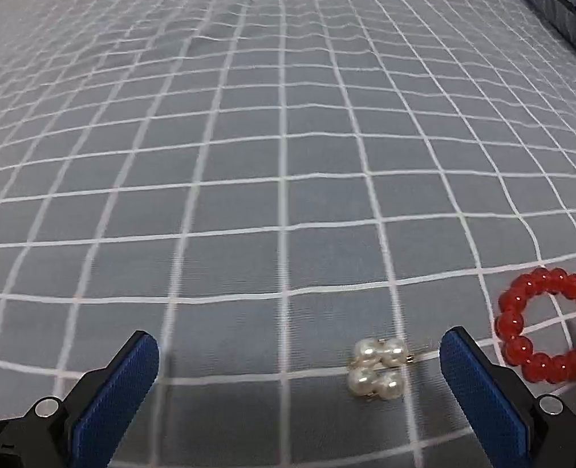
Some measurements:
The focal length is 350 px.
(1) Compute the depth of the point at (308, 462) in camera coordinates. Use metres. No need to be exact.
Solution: That's 0.11 m.
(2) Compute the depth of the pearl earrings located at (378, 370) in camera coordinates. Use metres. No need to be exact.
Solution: That's 0.13 m.
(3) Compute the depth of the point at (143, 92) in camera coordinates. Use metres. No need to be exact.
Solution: That's 0.27 m.
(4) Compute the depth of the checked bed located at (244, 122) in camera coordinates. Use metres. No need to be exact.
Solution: That's 0.23 m.
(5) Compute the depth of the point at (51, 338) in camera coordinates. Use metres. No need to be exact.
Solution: That's 0.13 m.
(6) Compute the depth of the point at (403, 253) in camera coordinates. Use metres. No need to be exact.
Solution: That's 0.17 m.
